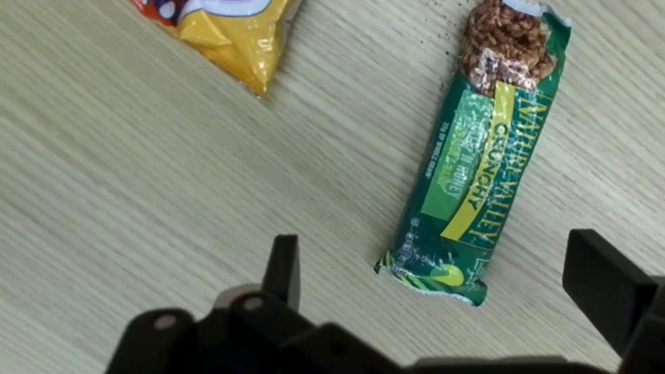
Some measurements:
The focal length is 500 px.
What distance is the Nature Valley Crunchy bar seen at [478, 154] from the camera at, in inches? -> 7.9
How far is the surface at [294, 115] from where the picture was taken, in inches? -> 8.8
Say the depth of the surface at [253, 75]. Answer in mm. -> 204
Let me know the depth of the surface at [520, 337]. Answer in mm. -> 237
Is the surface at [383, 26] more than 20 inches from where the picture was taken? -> nope
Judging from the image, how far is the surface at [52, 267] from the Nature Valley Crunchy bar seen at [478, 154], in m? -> 0.208
